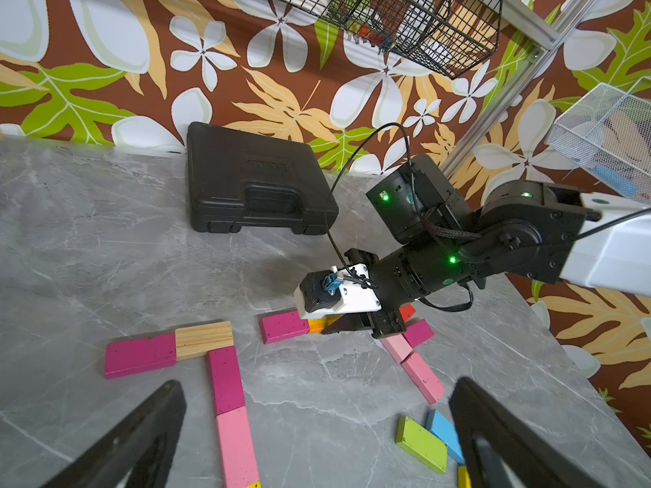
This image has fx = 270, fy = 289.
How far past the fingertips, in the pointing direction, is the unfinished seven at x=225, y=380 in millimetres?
134

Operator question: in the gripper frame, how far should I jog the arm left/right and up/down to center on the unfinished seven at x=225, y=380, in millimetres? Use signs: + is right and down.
[-96, 165]

